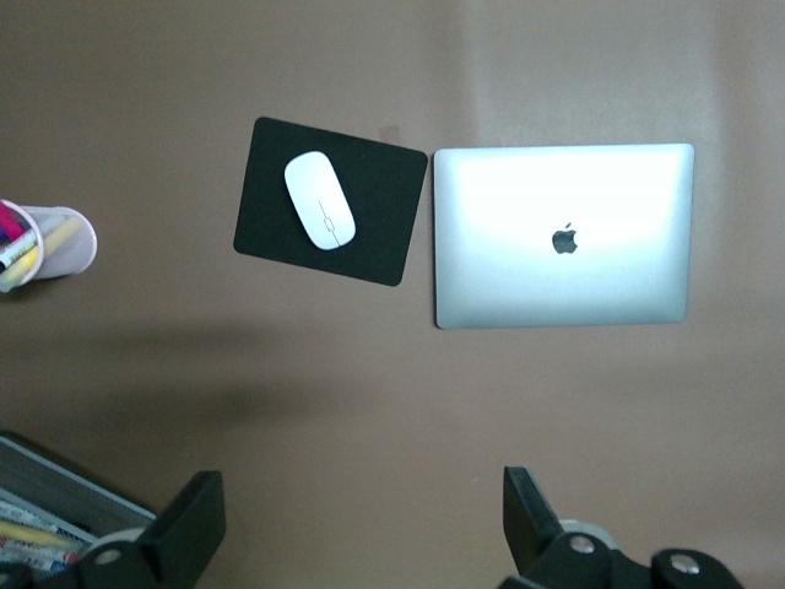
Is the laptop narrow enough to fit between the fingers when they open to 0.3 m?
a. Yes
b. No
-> a
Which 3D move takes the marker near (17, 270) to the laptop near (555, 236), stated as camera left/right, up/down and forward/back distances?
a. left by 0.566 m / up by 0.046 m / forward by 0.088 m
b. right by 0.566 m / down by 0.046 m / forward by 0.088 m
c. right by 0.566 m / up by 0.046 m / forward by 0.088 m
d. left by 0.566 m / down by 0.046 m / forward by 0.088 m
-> c
